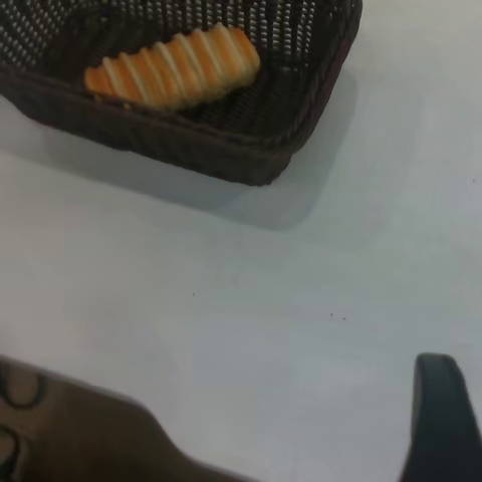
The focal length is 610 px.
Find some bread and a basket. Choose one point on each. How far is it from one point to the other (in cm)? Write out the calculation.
Bread: pixel (171, 68), depth: about 49.5 cm
Basket: pixel (326, 86), depth: about 46.0 cm
Gap across the image: about 12.7 cm
Depth gap = 49.5 - 46.0 = 3.5 cm
Distance = sqrt(gap across the image^2 + depth gap^2) = sqrt(12.7^2 + 3.5^2) = 13.2 cm
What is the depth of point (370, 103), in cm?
56.4
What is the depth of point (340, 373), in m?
0.436
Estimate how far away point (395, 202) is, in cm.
51.1
